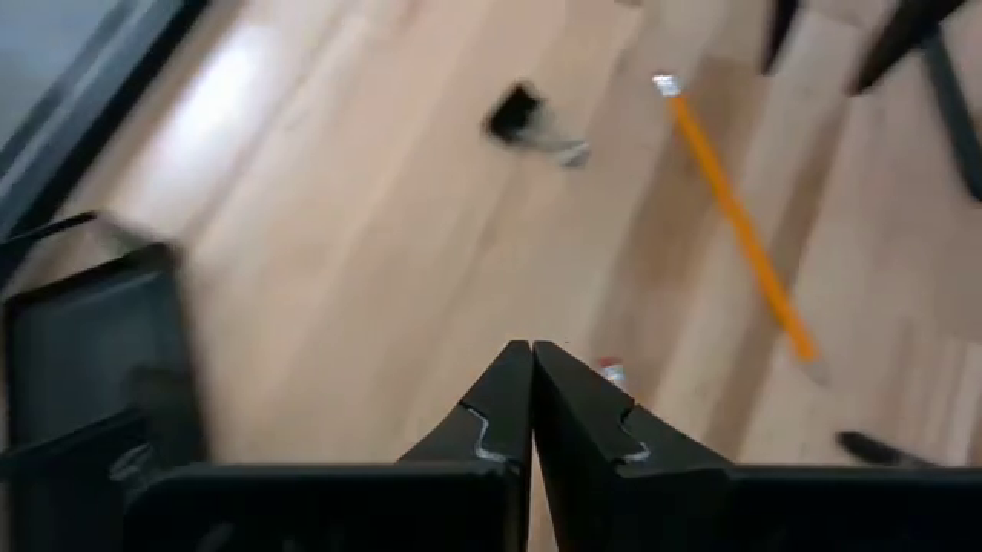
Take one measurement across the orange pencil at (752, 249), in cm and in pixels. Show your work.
True size ≈ 18.2 cm
Edge pixels: (662, 74), (813, 365)
Size in pixels = √((813 − 662)² + (365 − 74)²) = 328 px
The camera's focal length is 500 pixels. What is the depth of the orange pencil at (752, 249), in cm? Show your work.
Distance = focal length × true size ÷ size in pixels = 500 × 18.2 ÷ 328 = 27.7 cm
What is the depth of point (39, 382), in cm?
26.9
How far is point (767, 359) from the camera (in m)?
0.245
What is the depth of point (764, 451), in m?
0.233
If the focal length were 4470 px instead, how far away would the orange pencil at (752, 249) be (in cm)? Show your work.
Distance = focal length × true size ÷ size in pixels = 4470 × 18.2 ÷ 328 = 248.0 cm
